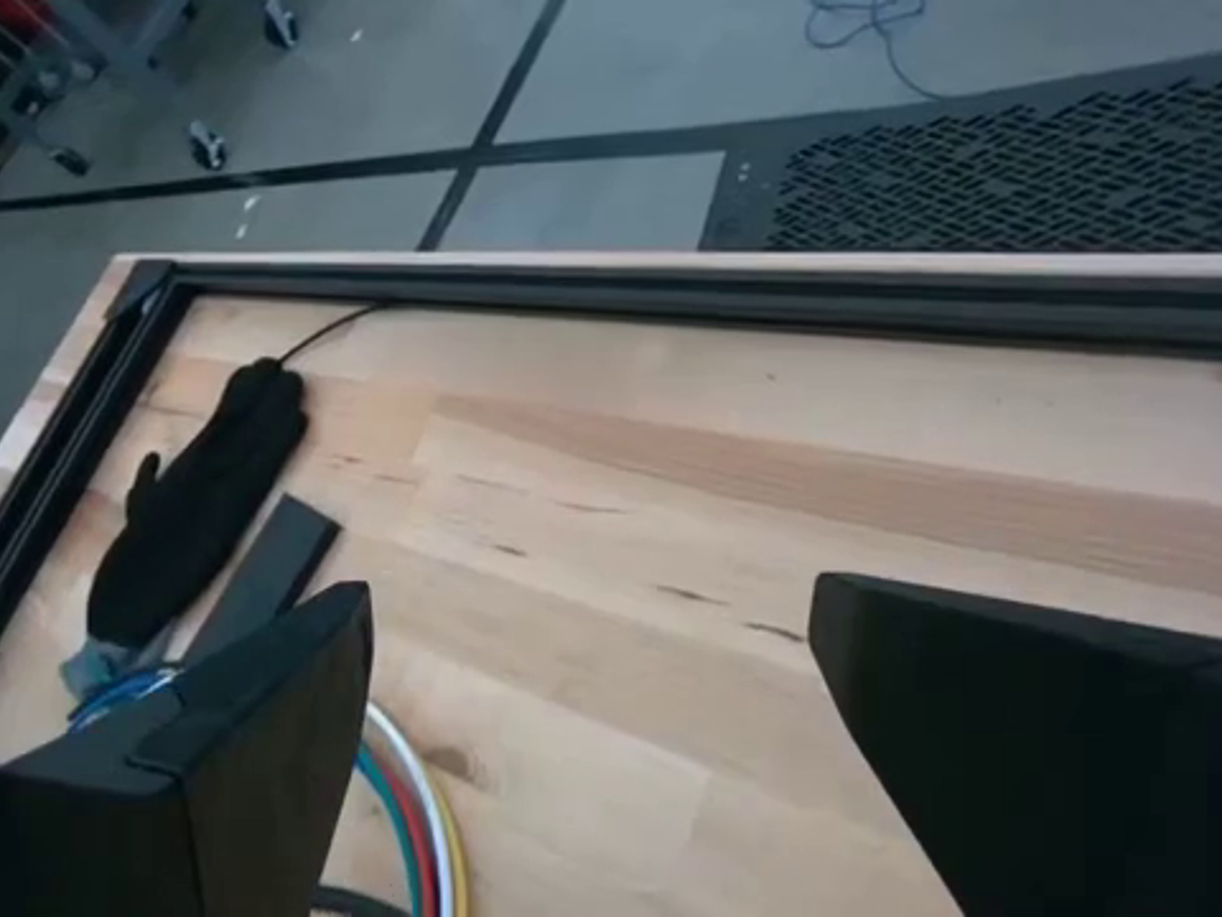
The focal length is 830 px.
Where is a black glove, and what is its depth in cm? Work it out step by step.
Position in the image: (189, 508)
Edges: (106, 640), (275, 361)
Size in pixels = √((275 - 106)² + (640 - 361)²) = 326 px
Physical size ≈ 20.6 cm
Depth = focal length × physical size / size in pixels = 830 × 20.6 / 326 = 52.4 cm
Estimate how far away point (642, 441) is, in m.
0.377
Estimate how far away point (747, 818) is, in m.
0.283
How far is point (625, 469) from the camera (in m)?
0.375
